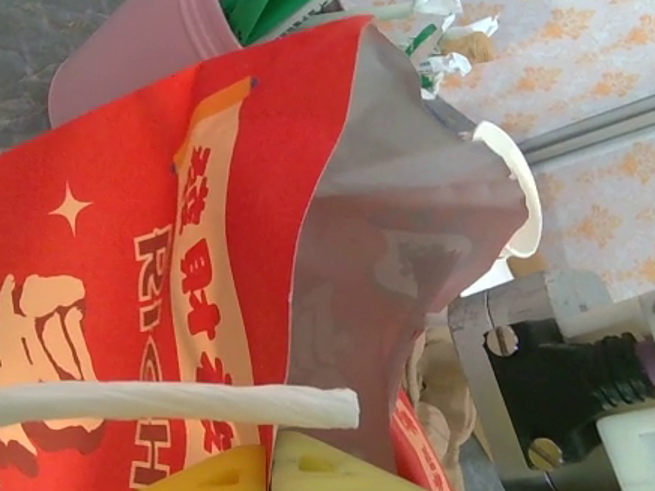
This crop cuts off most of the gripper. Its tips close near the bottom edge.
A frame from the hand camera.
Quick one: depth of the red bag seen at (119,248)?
151 mm from the camera.
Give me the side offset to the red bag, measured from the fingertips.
Just about 41 mm left.
